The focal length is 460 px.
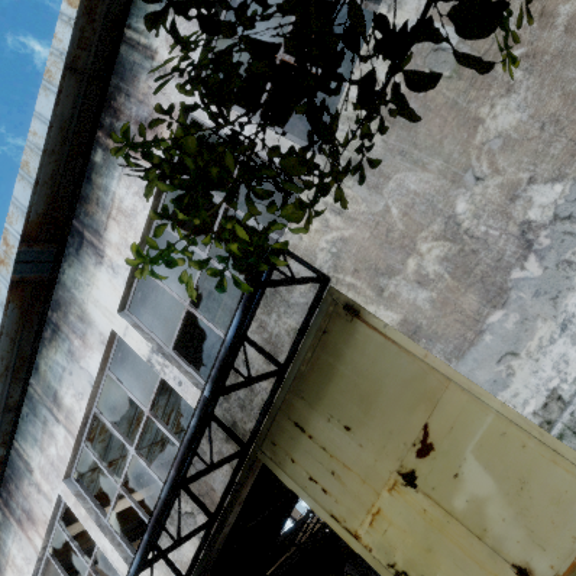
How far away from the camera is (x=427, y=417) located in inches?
208

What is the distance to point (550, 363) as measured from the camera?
4464mm

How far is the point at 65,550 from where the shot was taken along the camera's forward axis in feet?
46.6

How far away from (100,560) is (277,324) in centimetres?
1173

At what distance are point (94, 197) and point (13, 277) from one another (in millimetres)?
2210

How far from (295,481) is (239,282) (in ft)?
12.5

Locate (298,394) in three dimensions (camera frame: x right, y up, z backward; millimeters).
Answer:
(184, -1458, -6396)

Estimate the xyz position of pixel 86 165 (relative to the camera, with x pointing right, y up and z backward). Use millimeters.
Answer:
(-3671, 2275, -9133)

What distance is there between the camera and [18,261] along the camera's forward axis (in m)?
9.29

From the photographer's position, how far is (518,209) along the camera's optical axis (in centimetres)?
455

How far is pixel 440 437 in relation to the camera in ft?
17.1

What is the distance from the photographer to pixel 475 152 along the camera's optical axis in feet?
15.7

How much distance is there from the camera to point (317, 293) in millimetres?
6041

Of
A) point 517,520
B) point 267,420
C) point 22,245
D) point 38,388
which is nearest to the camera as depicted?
point 517,520

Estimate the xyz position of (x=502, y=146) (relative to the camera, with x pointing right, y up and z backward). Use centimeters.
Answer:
(227, 149, -461)

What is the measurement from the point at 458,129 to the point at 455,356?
2534 mm

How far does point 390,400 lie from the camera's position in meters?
5.57

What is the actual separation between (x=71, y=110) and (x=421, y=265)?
667cm

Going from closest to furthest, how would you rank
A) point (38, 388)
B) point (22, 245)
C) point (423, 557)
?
point (423, 557) < point (22, 245) < point (38, 388)

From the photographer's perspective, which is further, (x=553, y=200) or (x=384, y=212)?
(x=384, y=212)

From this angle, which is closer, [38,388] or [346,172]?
[346,172]

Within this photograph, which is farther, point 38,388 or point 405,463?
point 38,388

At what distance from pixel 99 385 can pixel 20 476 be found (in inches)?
147
